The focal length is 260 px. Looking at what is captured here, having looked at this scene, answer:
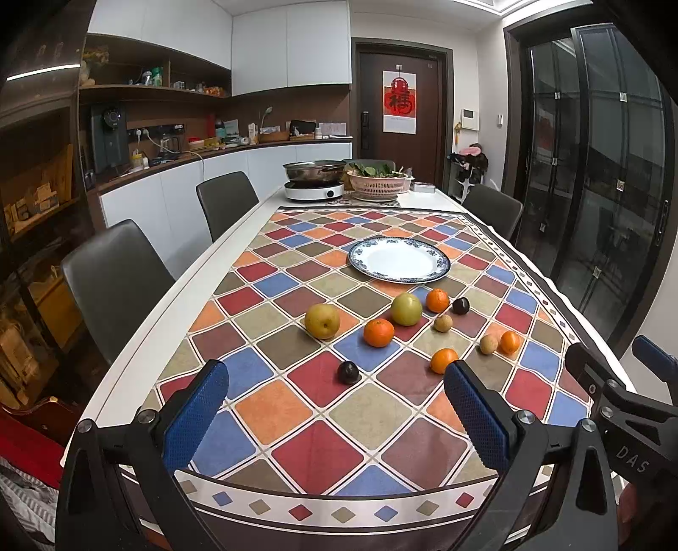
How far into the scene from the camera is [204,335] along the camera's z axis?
1.175 ft

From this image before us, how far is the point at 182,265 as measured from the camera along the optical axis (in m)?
1.176

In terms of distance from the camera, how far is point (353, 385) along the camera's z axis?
289mm

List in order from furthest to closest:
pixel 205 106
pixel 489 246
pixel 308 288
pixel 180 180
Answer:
pixel 205 106 > pixel 180 180 > pixel 489 246 > pixel 308 288

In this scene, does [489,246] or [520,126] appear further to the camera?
[520,126]

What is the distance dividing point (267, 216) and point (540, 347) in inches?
33.11

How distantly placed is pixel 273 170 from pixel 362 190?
135.9 centimetres

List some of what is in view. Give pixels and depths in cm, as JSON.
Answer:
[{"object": "table", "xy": [140, 360], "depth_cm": 30.2}]

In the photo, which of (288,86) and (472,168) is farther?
(472,168)

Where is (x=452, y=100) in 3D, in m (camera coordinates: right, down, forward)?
(1.086, -1.760, 1.785)

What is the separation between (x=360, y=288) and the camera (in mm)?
464

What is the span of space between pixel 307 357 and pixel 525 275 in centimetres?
52.8

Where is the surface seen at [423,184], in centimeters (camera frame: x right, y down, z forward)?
(44.2, -52.3, 118.6)

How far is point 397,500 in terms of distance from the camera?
17.2cm

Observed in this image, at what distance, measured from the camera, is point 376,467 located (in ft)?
0.666

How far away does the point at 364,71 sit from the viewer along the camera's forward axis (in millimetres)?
1844

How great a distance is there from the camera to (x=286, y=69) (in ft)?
4.916

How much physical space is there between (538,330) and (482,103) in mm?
2475
